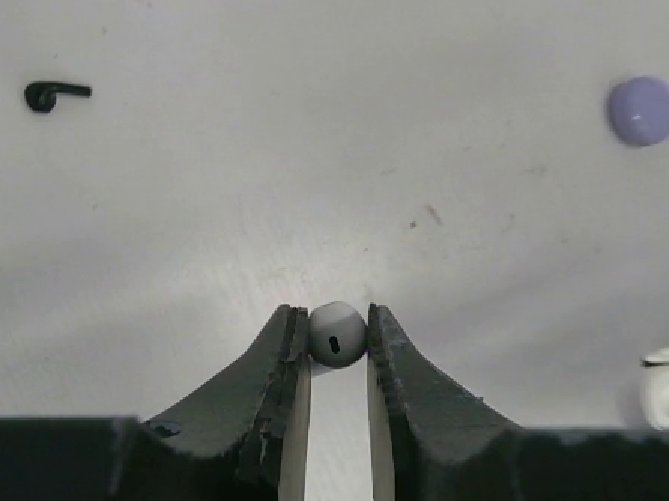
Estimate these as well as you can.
Question: How far is the purple puck near 644,112 from my fingertips in centimeters? Leave out the unit.
Answer: 35.4

Question: How far is the white earbud near 336,327 from my fingertips in centimeters? Leave out the unit.
Answer: 0.6

Question: How far is the black earbud near 39,94 from my fingertips in centimeters? Leave out the unit.
Answer: 24.2

